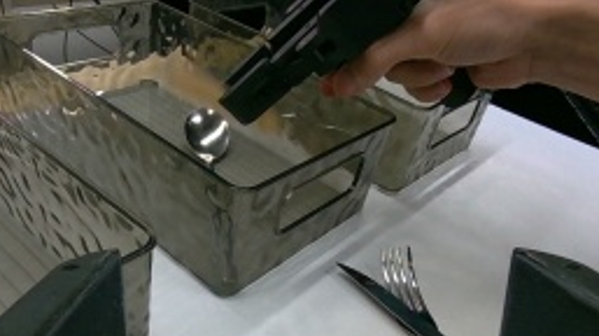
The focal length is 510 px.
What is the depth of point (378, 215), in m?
0.381
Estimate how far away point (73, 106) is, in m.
0.311
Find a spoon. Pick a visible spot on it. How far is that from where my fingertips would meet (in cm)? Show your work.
Where the fingertips would meet: at (318, 274), depth ≈ 11.4 cm
Spoon: at (208, 129), depth ≈ 39.0 cm
Forward = object depth − fingertip depth = 39.0 − 11.4 = 27.6 cm
Right of the fingertips ≈ -6.1 cm
Down from the fingertips ≈ -9.3 cm
Total distance = √(forward² + right² + down²) = √(27.6² + (-6.1)² + (-9.3)²) = 29.8 cm
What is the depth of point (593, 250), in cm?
39.1
